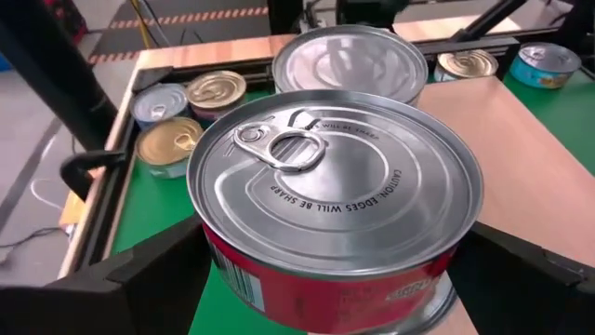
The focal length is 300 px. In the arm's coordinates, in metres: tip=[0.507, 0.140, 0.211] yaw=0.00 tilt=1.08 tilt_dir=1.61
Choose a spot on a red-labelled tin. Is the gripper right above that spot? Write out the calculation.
Red-labelled tin: at (335, 201)
Spot straight below the gripper: (327, 223)
Gap right in the image ≈ 0.001 m
Gap up in the image ≈ -0.011 m (measured parallel to the ground, though from here the point appears above the landing spot)
Image right, in the arm's axes = (cos(yaw), sin(yaw)) = (cos(0.00), sin(0.00)) = (1.000, 0.000)
Image up, in the arm's axes = (-sin(yaw), cos(yaw)) = (0.000, 1.000)
Move = gap right × image right + gap up × image up = 0.001 × (1.000, 0.000) + (-0.011) × (0.000, 1.000) = (0.001, -0.011) m
New position = tip + move = (0.507, 0.140) + (0.001, -0.011) = (0.508, 0.129) m
Distance to move = √(0.001² + (-0.011)²) = 0.011 m
Lined up (within 0.02 m)? 0.011 < 0.02, so yes
